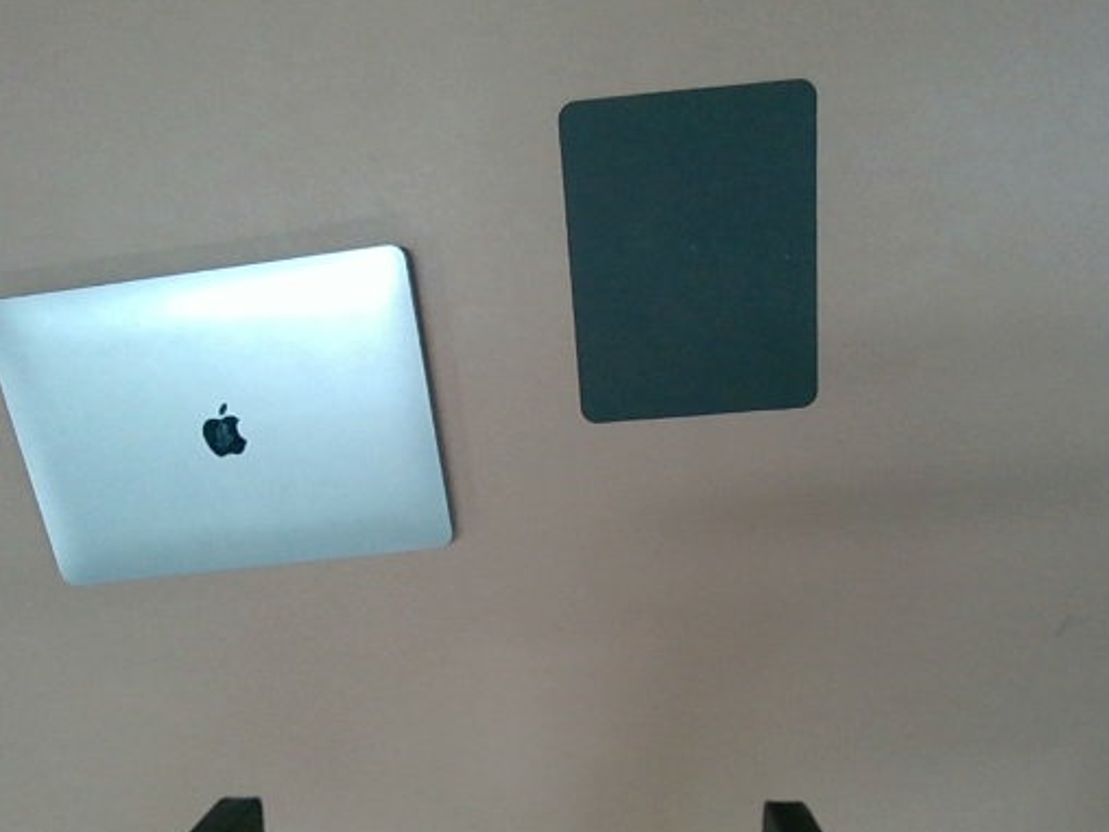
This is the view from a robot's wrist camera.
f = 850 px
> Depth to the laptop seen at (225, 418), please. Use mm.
601
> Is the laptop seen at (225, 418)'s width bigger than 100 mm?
Yes.
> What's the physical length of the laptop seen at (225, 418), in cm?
30.5
